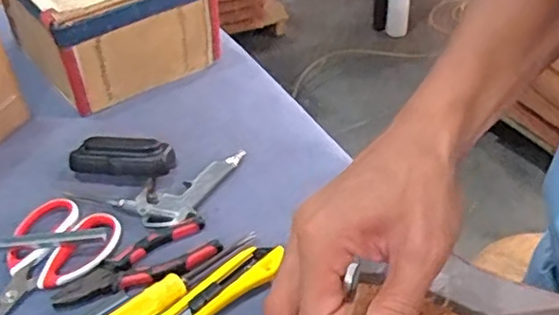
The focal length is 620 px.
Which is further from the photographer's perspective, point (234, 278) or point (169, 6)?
point (169, 6)

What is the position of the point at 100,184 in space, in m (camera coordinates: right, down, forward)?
(-0.193, 0.029, 0.665)

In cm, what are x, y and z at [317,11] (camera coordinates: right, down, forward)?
(15.2, -57.3, 247.8)

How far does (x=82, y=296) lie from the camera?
551mm

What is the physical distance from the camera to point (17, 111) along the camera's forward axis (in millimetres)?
718

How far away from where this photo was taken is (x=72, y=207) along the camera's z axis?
0.631 meters

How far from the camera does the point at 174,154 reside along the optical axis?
2.235 ft

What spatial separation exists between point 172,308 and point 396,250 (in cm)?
29.3

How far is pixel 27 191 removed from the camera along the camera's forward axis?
669 millimetres

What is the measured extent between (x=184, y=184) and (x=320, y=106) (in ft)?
4.630

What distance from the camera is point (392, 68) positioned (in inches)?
82.77

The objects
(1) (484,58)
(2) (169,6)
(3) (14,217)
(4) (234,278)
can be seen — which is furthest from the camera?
(2) (169,6)

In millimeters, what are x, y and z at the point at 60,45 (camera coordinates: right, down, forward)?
(-242, -123, 690)

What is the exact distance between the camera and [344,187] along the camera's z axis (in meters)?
0.310

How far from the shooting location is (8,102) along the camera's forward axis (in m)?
0.702

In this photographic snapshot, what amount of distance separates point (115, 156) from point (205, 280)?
7.67 inches

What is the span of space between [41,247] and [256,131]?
0.276m

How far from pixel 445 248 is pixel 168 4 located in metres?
0.554

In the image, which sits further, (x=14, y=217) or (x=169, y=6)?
(x=169, y=6)

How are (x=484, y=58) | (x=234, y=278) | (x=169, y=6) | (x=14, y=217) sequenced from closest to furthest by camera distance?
1. (x=484, y=58)
2. (x=234, y=278)
3. (x=14, y=217)
4. (x=169, y=6)

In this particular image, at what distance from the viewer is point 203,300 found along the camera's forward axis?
1.754ft

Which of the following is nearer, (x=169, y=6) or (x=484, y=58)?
(x=484, y=58)

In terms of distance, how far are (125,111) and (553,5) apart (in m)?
0.542
